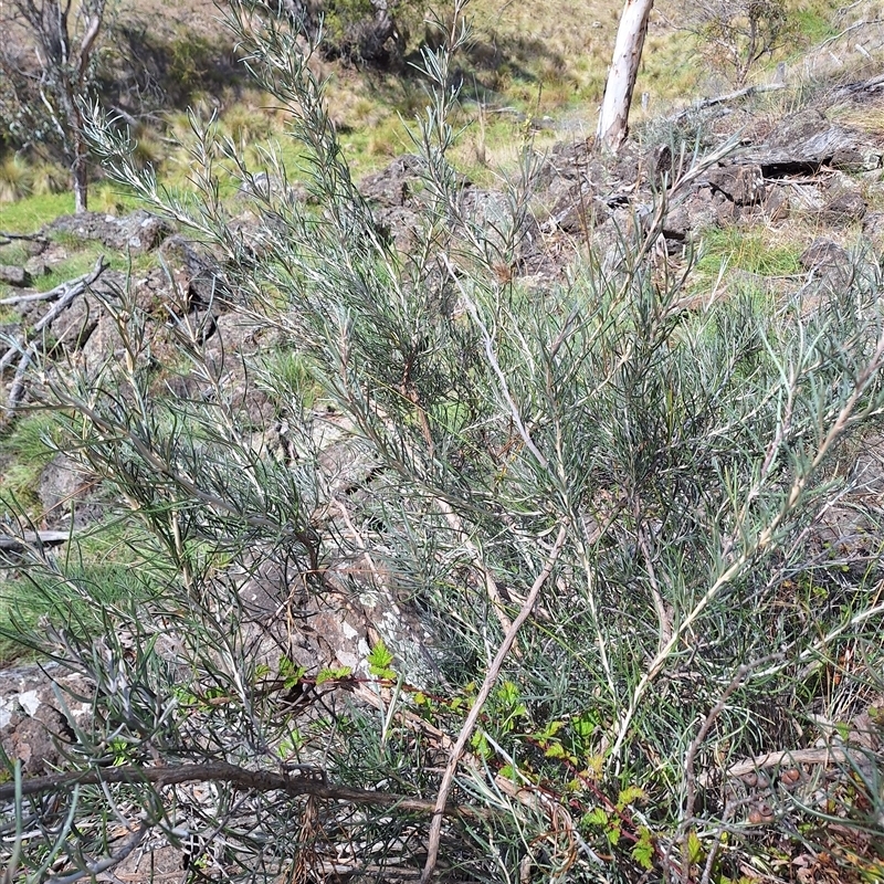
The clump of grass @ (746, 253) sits 374.0 cm from the camera.
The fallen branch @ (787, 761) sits 174.5 cm from the camera.
